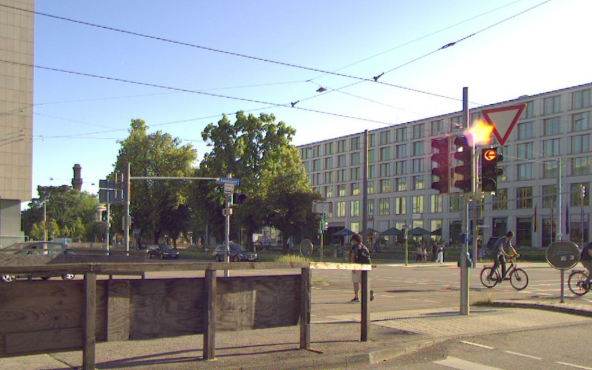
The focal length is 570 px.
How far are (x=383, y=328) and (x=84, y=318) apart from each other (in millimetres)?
5377

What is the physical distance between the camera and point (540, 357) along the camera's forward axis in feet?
25.5

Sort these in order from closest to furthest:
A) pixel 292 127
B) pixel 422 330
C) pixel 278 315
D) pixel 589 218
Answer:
1. pixel 278 315
2. pixel 422 330
3. pixel 292 127
4. pixel 589 218

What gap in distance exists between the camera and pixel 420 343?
8279 millimetres

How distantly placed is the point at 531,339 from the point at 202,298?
551 cm

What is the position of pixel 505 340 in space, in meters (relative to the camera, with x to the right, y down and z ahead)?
(3.07, 2.24, 8.91)

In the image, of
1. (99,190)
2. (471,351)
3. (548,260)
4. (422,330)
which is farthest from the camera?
(99,190)

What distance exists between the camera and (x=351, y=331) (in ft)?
28.4

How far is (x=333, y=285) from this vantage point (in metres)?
18.4

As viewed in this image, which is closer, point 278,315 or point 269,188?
point 278,315

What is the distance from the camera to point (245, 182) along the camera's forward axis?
6322 centimetres

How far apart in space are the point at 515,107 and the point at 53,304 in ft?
30.7

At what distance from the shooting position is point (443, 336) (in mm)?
8978

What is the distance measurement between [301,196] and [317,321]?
164ft

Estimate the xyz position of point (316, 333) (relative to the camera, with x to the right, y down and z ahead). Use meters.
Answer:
(0.28, 2.07, 8.26)

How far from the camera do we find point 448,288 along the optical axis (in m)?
18.4

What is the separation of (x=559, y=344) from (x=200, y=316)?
5550mm

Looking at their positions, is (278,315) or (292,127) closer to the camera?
(278,315)

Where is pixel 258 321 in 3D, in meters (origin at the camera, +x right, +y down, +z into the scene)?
(-0.47, 1.62, 6.92)

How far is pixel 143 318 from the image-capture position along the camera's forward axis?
5.91m

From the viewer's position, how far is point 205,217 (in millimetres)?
71552

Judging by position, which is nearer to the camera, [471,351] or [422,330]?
[471,351]

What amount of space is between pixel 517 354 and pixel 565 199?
8542 centimetres
